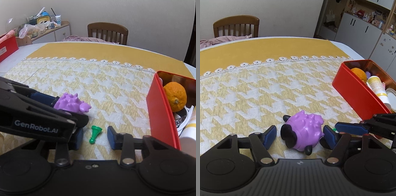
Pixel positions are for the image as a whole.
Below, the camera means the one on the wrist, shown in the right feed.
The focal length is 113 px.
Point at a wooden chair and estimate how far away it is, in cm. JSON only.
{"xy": [236, 20], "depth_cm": 63.9}
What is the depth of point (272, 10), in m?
0.775
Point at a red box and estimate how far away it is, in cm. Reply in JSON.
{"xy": [353, 93], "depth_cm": 21.9}
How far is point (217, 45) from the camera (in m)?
0.304
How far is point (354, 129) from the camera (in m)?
0.156
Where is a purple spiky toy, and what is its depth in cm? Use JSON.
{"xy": [305, 129], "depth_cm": 13.0}
